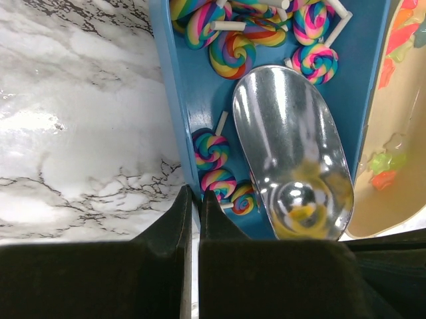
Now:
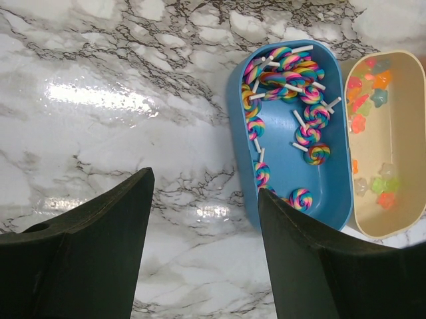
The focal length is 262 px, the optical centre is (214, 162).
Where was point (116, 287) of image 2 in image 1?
on the gripper
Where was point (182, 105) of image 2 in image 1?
[104, 51]
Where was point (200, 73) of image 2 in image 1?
out of view
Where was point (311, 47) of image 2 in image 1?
out of view
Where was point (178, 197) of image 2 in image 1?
[121, 200]
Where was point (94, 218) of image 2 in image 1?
on the gripper
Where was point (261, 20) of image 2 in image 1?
out of view
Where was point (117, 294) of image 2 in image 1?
on the gripper
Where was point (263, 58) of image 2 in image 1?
out of view
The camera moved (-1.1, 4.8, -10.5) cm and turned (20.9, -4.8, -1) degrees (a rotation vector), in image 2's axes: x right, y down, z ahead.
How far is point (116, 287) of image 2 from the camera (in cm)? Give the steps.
Match in image 1: it moves with the camera, so can't triangulate
Estimated depth ≈ 9.8 cm
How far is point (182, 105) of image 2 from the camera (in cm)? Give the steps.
Match in image 1: (104, 51)
Lens distortion: small
Corrected for the turn = (104, 51) rotated by (-20.9, 4.8, 1) degrees = (138, 153)
Shift in y = 153 − 105 = 48 px
Pixels from centre = 153 − 162 = -9 px
Depth = (focal length × move down − pixels from centre × move ahead) / shift = (262 × 4.8 − (-9) × (-10.5)) / 48 = (1257.6 − 94.5) / 48 = 1163.1 / 48 = 24.2 cm
